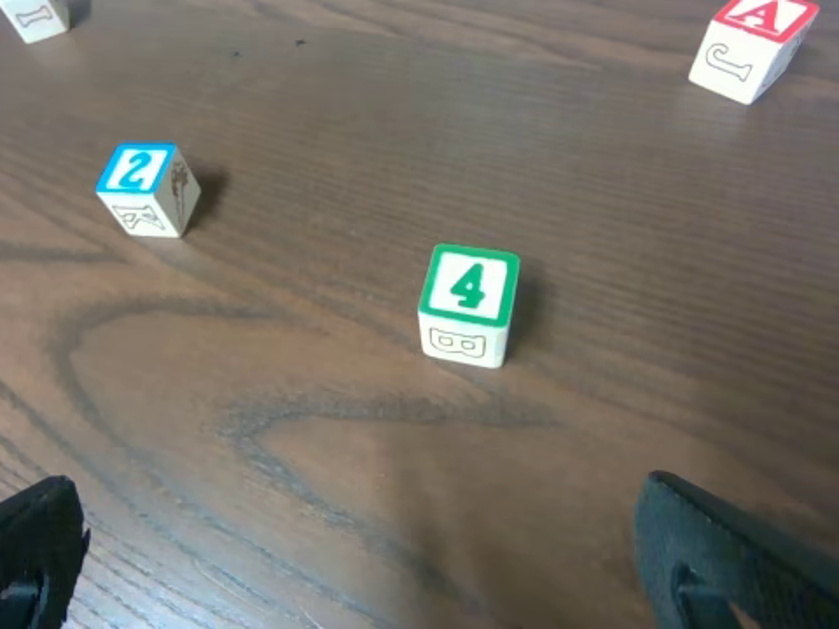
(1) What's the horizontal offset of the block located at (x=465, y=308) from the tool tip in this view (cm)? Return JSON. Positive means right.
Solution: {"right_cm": 3.7}
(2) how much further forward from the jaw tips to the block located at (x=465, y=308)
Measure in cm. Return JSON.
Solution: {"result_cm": 9.7}
